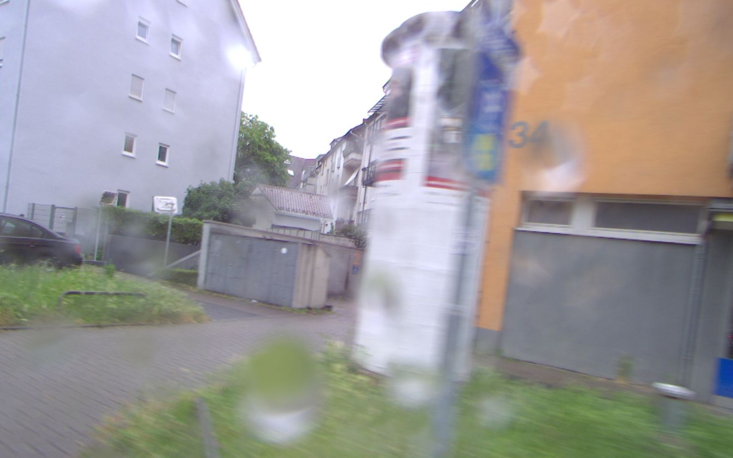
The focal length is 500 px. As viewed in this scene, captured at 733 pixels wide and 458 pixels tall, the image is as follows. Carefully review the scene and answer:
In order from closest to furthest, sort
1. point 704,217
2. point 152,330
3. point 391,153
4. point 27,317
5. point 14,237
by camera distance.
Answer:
point 391,153 → point 27,317 → point 152,330 → point 704,217 → point 14,237

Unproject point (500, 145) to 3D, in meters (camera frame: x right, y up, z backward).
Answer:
(0.90, 0.53, -3.48)

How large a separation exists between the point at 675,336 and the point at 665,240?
150 centimetres

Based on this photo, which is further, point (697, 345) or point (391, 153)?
point (697, 345)

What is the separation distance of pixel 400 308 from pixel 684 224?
19.5 ft

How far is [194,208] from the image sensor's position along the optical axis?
25223 millimetres

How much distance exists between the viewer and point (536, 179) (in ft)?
31.6

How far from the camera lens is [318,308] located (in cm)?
1273

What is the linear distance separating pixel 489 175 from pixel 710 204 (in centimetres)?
691

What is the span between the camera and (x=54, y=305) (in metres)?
6.92

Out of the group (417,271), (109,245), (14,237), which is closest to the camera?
(417,271)

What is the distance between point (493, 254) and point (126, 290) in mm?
6686

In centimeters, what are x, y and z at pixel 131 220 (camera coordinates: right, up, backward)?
(-866, 30, -1813)

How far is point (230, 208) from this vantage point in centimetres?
2425

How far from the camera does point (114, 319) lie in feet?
24.7

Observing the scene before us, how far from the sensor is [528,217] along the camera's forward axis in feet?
32.9

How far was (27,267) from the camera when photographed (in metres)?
9.06

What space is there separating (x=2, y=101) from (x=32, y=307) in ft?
63.6

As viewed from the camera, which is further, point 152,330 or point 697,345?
point 697,345

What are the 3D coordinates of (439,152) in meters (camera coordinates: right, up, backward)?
(0.77, 0.78, -5.50)

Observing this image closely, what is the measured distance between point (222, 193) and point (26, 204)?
27.4ft

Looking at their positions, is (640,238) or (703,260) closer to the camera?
(703,260)

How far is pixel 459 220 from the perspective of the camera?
5.50 m
